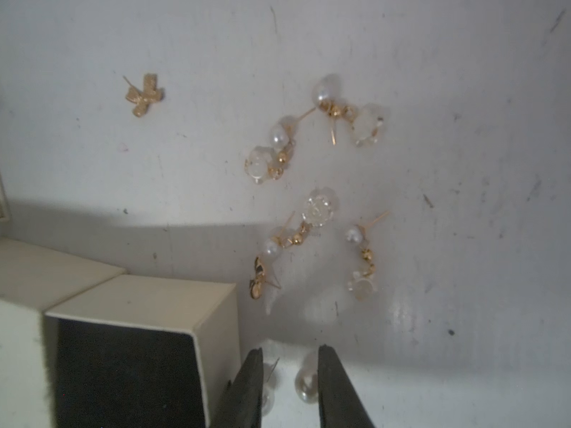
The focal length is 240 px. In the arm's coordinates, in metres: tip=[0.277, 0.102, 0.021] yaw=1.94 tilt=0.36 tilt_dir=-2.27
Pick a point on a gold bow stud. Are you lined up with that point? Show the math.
Gold bow stud: pixel (144, 94)
Where the gripper would land: (282, 345)
Gap right in the picture ~ -0.057 m
Gap up in the picture ~ 0.096 m
Picture right, in the arm's axes = (cos(yaw), sin(yaw)) = (cos(1.94), sin(1.94)) = (-0.361, 0.933)
Picture up, in the arm's axes = (-sin(yaw), cos(yaw)) = (-0.933, -0.361)
Move = gap right * picture right + gap up * picture up = -0.057 * (-0.361, 0.933) + 0.096 * (-0.933, -0.361) = (-0.069, -0.088) m
Target = tip + move = (0.277, 0.102) + (-0.069, -0.088) = (0.208, 0.014) m
Length of the move = sqrt((-0.069)**2 + (-0.088)**2) = 0.112 m
Lined up (within 0.02 m)? 0.112 >= 0.02, so no
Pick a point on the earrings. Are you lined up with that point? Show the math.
Earrings: pixel (277, 137)
Where the gripper would land: (282, 345)
Gap right in the picture ~ -0.003 m
Gap up in the picture ~ 0.079 m
Picture right, in the arm's axes = (cos(yaw), sin(yaw)) = (cos(1.94), sin(1.94)) = (-0.361, 0.933)
Picture up, in the arm's axes = (-sin(yaw), cos(yaw)) = (-0.933, -0.361)
Move = gap right * picture right + gap up * picture up = -0.003 * (-0.361, 0.933) + 0.079 * (-0.933, -0.361) = (-0.073, -0.031) m
Target = tip + move = (0.277, 0.102) + (-0.073, -0.031) = (0.204, 0.071) m
Length of the move = sqrt((-0.073)**2 + (-0.031)**2) = 0.079 m
Lined up (within 0.02 m)? 0.079 >= 0.02, so no
